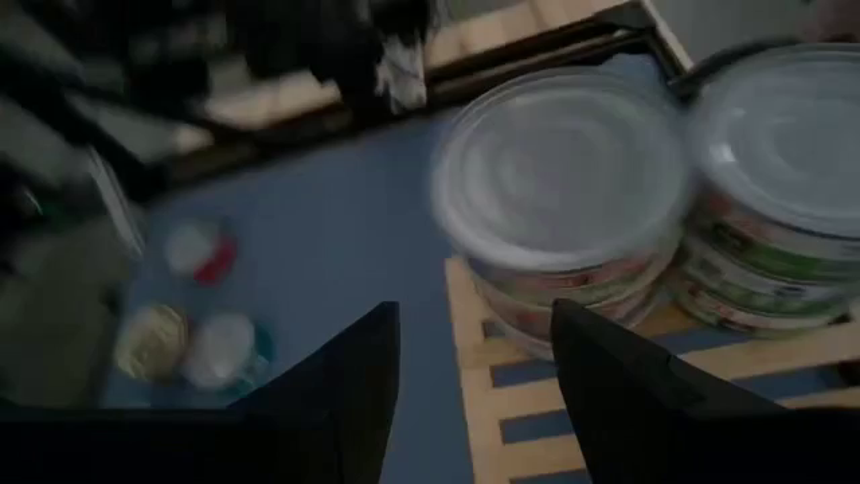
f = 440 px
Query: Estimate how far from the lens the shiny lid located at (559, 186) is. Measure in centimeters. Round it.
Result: 15 centimeters.
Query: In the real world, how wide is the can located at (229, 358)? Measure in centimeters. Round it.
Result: 8 centimeters.
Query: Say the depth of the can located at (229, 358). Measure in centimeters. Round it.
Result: 44 centimeters.
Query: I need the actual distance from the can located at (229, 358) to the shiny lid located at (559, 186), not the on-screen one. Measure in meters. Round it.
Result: 0.40 meters.
